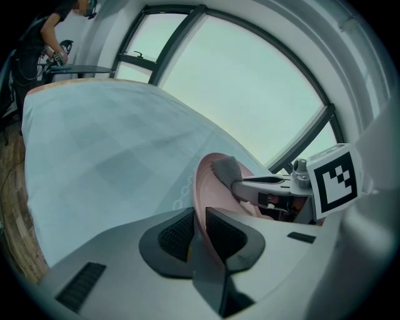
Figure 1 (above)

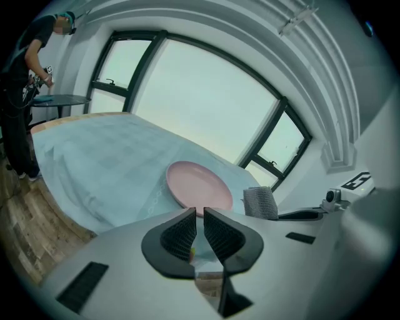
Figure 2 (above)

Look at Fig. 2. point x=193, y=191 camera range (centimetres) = 29.7
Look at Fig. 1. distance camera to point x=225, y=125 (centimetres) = 88.4
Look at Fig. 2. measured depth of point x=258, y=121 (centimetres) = 99.1
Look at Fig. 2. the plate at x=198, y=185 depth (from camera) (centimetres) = 34.0
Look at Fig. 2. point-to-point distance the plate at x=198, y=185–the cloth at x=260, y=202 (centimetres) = 24.5
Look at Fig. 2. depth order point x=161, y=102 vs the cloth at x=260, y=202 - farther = point x=161, y=102
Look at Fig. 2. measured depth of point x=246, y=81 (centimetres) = 81.5
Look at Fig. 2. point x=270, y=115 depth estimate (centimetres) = 93.4
